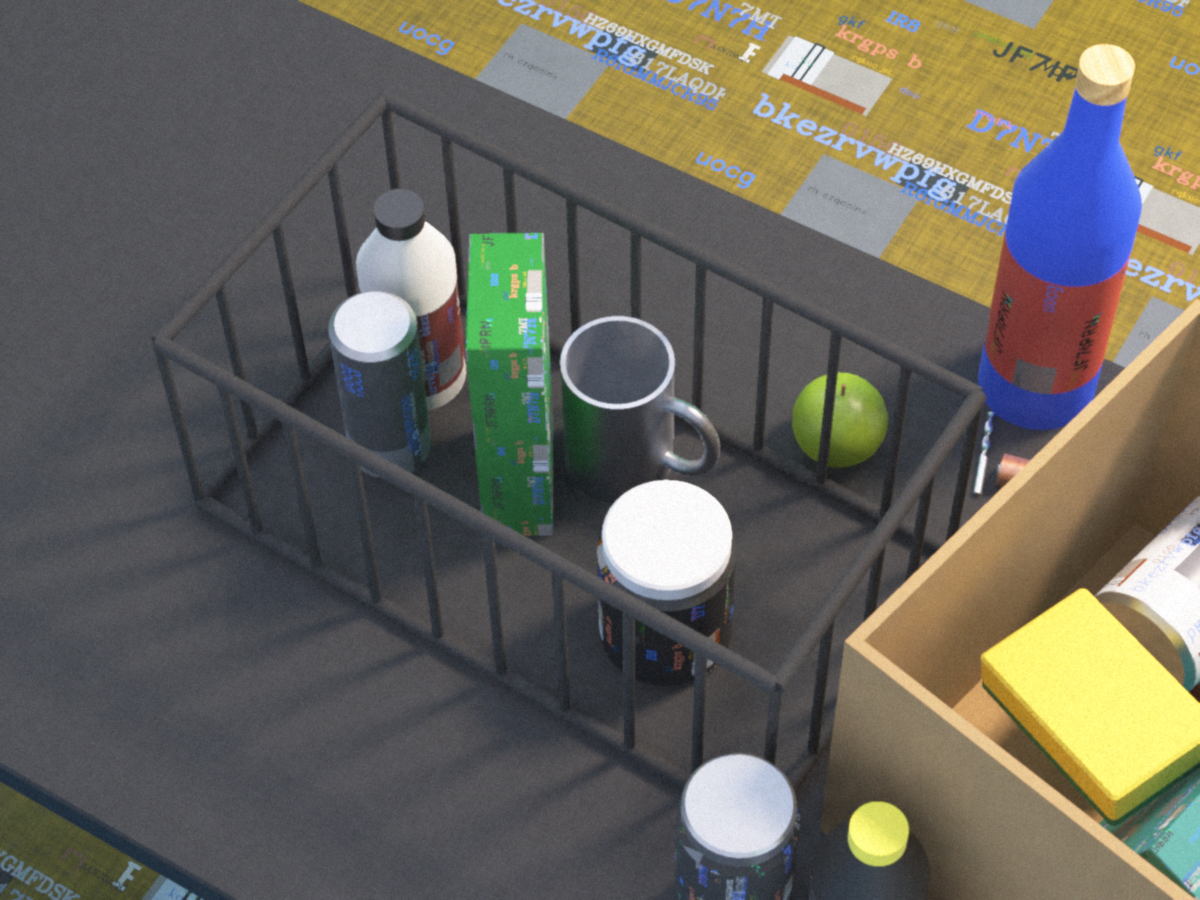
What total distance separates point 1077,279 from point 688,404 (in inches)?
9.55

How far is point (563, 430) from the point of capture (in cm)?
162.6

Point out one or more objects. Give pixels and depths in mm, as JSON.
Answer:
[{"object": "box", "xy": [511, 379], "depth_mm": 1442}, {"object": "bottle", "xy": [1064, 257], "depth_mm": 1476}]

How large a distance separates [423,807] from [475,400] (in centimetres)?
24.1

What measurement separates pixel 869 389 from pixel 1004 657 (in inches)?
10.66

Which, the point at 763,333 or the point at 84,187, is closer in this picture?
the point at 763,333

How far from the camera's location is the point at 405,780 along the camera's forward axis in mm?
1487

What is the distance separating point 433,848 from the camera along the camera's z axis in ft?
4.80

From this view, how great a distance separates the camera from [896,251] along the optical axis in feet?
8.44

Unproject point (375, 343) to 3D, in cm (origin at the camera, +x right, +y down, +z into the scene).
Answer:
(-13.4, -6.3, 150.1)

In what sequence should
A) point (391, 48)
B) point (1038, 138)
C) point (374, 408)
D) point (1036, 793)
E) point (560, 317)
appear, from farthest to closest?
point (1038, 138), point (391, 48), point (560, 317), point (374, 408), point (1036, 793)

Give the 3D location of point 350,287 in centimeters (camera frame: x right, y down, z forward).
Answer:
(-16.2, -10.5, 163.3)

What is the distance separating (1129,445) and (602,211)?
1.107ft

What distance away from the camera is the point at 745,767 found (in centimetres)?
133.7

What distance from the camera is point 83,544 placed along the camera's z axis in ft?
5.19

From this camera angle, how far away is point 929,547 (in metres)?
1.56

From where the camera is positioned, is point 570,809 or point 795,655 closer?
point 795,655

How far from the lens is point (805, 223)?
2.59 metres
